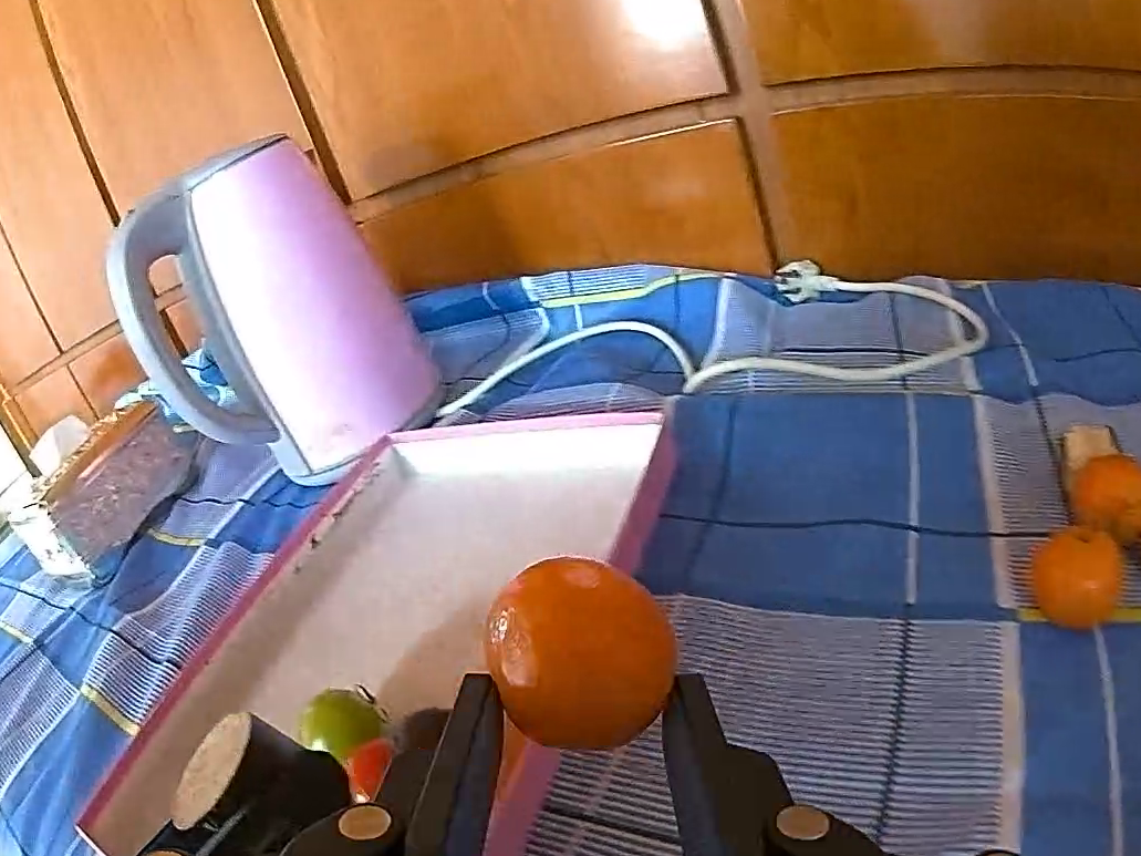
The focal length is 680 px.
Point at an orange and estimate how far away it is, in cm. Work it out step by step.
Position in the image: (580, 649)
Edges: (580, 557), (580, 748)
Size in pixels = 748 - 557 = 191 px
Real size ≈ 3.3 cm
Depth = focal length * real size / size in pixels = 680 * 3.3 / 191 = 11.7 cm
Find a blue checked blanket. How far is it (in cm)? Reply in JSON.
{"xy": [905, 704], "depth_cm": 20.9}
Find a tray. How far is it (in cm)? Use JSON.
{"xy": [383, 589], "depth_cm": 34.1}
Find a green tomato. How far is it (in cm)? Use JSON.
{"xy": [340, 719], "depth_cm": 23.6}
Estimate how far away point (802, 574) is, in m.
0.273
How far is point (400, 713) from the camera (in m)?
0.268
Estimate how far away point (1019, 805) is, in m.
0.162
